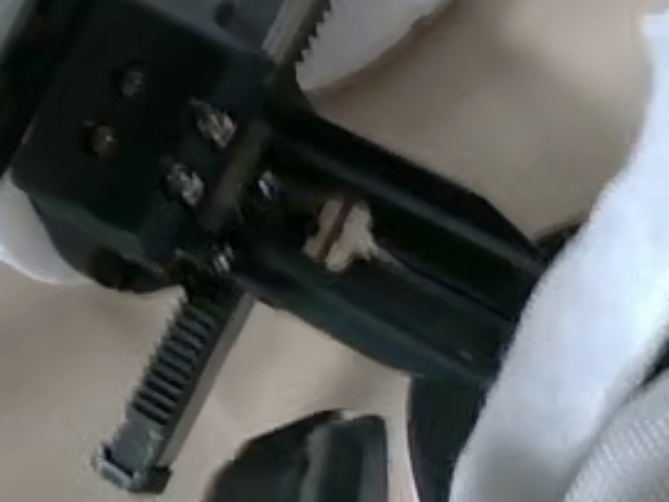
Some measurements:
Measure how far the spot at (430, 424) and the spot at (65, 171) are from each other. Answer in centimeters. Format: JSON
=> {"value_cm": 7.0}
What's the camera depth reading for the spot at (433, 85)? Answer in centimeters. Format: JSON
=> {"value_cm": 23.7}
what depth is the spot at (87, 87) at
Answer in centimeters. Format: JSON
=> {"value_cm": 15.3}
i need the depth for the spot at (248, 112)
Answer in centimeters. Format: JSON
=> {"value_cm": 14.9}
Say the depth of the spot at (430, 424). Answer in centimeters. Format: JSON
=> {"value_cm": 16.5}
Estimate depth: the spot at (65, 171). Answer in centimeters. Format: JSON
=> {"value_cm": 15.2}
